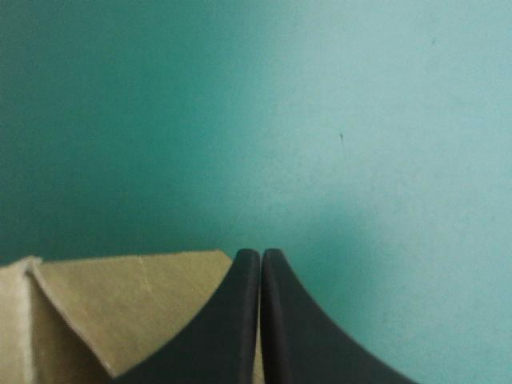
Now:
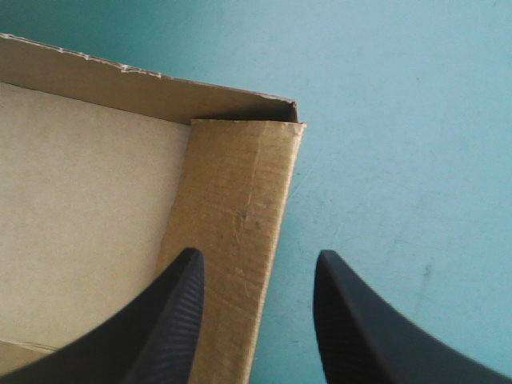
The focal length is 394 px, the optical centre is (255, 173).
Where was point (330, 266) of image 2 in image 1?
on the gripper
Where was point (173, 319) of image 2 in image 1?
on the gripper
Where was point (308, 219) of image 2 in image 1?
hidden
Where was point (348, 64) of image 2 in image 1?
[262, 130]
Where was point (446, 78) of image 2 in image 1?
[373, 138]
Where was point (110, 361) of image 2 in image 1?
on the gripper
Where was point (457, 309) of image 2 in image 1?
out of view
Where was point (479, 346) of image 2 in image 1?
out of view
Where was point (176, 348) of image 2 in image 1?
on the gripper
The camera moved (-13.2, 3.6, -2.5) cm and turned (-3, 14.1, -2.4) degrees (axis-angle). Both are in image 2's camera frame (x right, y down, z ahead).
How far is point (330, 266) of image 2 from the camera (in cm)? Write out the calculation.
Same point in image 1: it moves with the camera, so can't triangulate
Estimated depth ≈ 10.6 cm
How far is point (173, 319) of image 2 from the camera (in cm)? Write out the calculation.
Same point in image 1: it moves with the camera, so can't triangulate
Estimated depth ≈ 8.3 cm
